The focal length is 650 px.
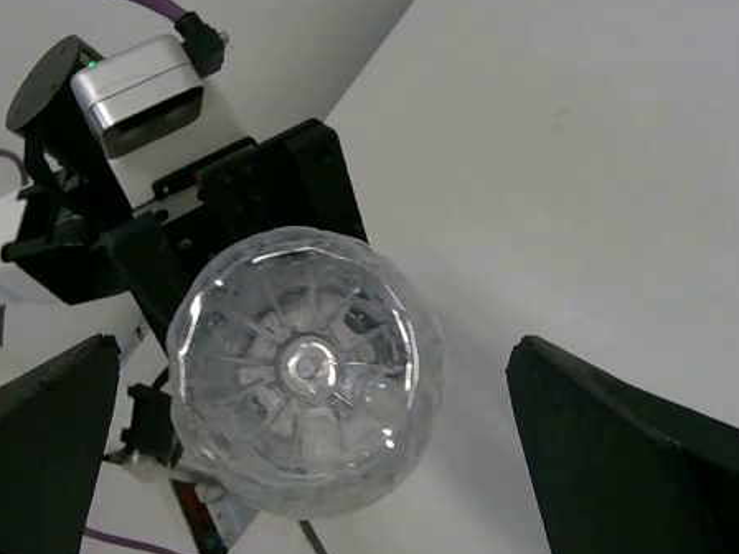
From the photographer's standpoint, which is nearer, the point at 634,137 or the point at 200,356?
the point at 200,356

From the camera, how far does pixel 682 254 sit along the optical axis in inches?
20.86

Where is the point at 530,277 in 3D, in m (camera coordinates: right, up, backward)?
(0.147, 0.000, -0.609)

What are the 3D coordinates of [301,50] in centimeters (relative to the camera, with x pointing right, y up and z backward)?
(-10.4, 34.2, -96.1)

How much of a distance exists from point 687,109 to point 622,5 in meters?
0.16

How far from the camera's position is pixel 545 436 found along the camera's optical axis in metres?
0.13

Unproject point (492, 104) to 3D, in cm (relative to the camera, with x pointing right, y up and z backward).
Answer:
(13.6, 19.3, -72.9)

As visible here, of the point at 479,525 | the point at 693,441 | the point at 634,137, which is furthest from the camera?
the point at 634,137

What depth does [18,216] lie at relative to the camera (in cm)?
38.1

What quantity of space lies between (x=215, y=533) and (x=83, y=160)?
54.4cm

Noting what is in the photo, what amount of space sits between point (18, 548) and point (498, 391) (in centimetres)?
51.7

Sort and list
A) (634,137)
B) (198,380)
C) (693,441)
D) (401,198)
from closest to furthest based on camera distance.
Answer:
(693,441)
(198,380)
(634,137)
(401,198)

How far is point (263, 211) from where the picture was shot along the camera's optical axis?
0.28m

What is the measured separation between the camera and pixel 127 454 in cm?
65.0

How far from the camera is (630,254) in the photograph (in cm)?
55.7

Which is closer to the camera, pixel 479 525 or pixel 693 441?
pixel 693 441

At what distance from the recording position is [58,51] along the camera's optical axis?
0.29 metres

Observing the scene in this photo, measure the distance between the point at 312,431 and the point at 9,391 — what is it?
75 mm

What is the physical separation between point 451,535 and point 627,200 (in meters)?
0.33

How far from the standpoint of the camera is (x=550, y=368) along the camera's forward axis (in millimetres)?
126

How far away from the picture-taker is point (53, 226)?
365mm

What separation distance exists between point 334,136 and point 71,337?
0.86 meters

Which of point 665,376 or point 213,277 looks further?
point 665,376
